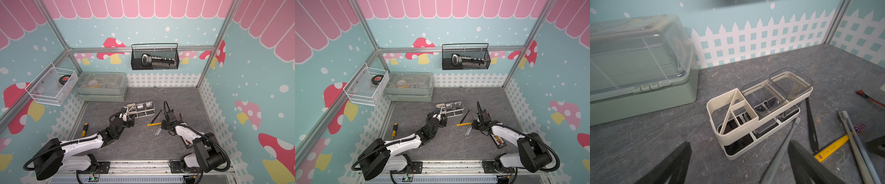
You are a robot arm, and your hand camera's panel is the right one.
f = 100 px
What's the spacing between the jaw tips and the off-white toothbrush holder at (738, 135) (inches)? Answer in JSON.
=> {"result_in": 3}
